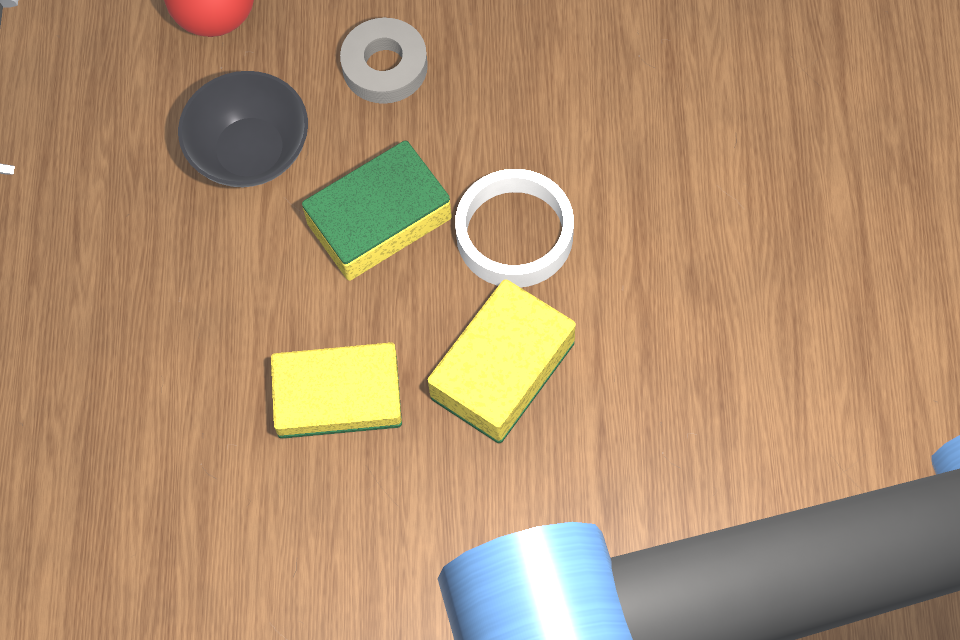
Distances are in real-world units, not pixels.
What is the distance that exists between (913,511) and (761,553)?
11.1 cm

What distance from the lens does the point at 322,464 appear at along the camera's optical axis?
1.323m

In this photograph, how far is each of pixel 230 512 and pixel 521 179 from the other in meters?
0.344

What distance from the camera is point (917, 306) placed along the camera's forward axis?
4.462 ft

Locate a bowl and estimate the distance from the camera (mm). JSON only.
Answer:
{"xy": [243, 128], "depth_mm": 1437}

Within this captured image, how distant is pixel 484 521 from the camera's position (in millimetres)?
1302

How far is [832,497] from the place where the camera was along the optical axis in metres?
1.301

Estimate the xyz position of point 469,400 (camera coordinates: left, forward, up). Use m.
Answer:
(0.008, 1.298, -0.059)

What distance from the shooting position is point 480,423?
1.310 m

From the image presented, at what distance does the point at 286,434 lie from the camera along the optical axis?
4.344 feet

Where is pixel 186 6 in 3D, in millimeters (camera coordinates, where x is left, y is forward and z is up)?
(237, 1425, 254)

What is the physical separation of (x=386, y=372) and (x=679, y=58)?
371mm

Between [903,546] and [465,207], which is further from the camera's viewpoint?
[465,207]

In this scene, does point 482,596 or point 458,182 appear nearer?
point 482,596

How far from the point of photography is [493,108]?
1.442m

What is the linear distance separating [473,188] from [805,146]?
0.891 feet

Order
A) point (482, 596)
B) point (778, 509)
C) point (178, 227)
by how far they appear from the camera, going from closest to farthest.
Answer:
point (482, 596), point (778, 509), point (178, 227)

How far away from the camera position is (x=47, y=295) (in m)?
1.386
